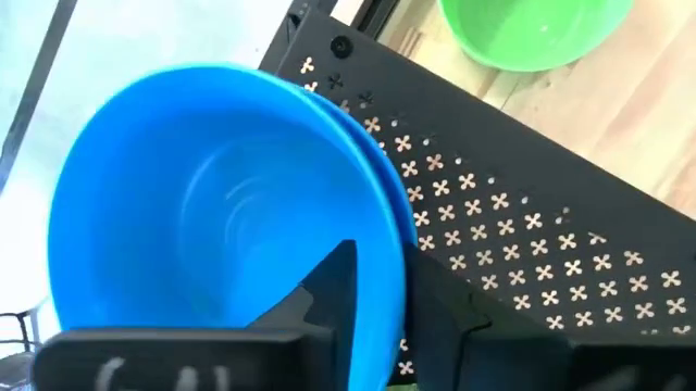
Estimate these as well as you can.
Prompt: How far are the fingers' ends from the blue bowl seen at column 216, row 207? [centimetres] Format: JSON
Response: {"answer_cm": 8}

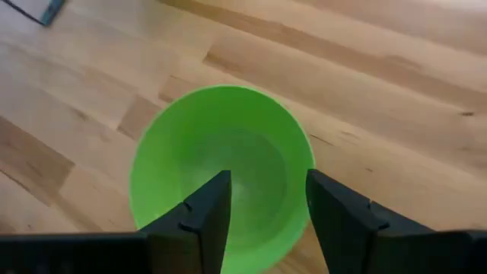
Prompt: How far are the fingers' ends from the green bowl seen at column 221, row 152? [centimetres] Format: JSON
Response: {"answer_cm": 10}

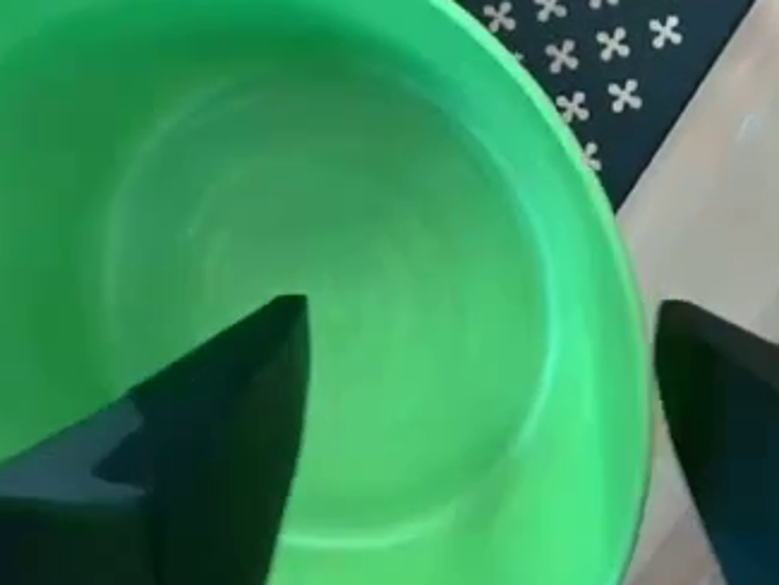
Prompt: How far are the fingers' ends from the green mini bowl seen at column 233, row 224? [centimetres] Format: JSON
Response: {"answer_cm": 8}

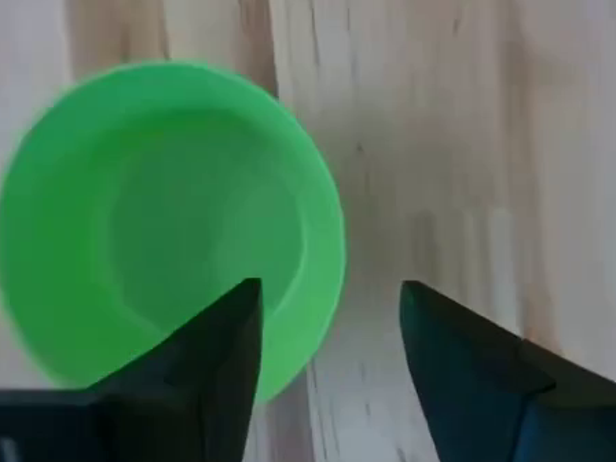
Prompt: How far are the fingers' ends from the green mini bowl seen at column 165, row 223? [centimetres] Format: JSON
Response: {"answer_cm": 11}

